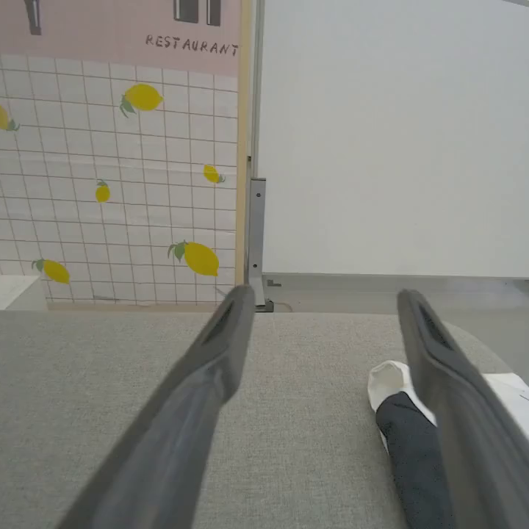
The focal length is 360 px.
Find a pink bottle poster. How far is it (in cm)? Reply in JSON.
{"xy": [164, 34], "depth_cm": 66.8}
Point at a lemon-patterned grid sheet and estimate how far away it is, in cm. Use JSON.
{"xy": [40, 166], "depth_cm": 73.2}
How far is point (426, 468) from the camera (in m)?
0.231
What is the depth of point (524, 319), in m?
1.145
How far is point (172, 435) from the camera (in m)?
0.061
